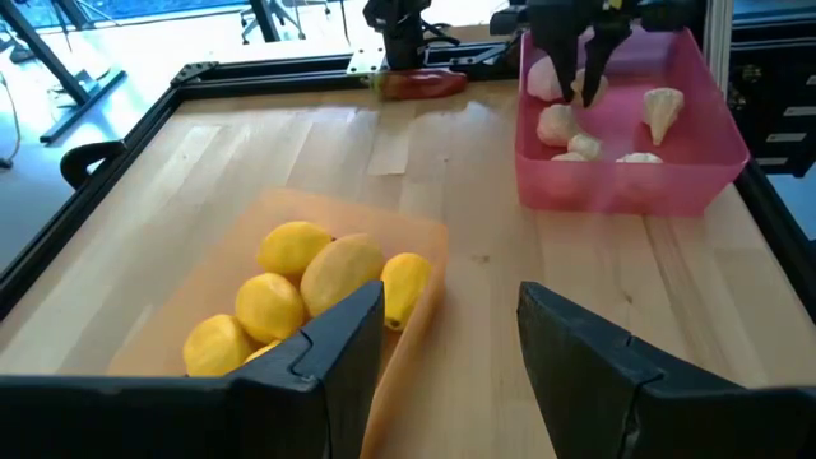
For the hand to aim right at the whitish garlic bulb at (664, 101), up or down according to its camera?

Up

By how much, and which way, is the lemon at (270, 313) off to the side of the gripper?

Left: 11.8 cm

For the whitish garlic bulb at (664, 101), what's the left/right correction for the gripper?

Right: 25.4 cm

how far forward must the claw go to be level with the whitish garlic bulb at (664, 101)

About 35.5 cm

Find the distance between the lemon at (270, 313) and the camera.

About 31.4 cm

